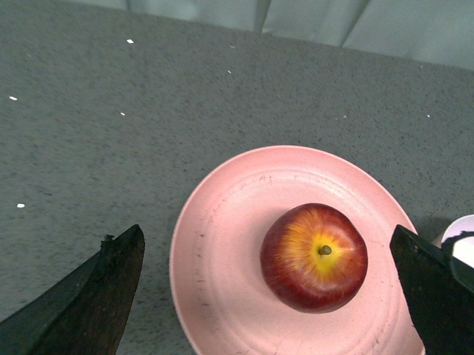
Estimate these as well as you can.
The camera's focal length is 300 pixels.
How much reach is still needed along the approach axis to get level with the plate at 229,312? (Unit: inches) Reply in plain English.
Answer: The fingertips would draw level with the plate at 229,312 after a forward move of 3.1in.
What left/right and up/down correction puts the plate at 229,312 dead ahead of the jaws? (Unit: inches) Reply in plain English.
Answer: The end effector points straight at the plate at 229,312 after shifting 0.6in to the left and 5.8in down.
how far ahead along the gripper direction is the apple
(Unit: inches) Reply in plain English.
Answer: In the pointing direction, the distance still to close between the jaws and the apple is 2.9in.
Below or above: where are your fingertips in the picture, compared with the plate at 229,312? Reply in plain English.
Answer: In the picture, the fingertips are above the plate at 229,312.
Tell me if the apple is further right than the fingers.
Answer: Yes
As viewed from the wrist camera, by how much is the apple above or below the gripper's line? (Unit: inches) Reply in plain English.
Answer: The vertical component of the apple's offset from the gripper axis, in the wrist image, is 3.0in down.
